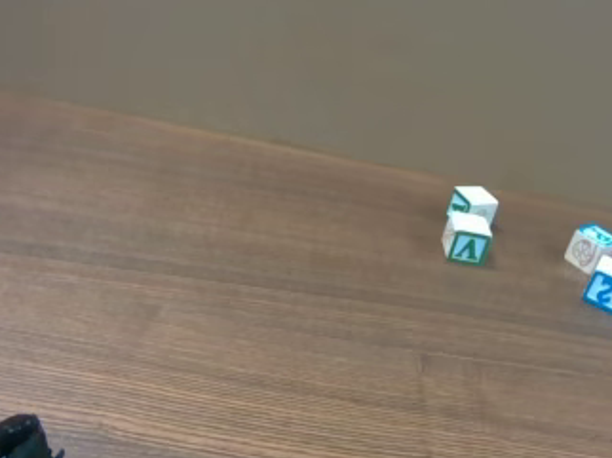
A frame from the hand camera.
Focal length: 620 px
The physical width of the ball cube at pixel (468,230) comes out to 3.7 cm.
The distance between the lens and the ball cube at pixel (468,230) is 48.7 cm.
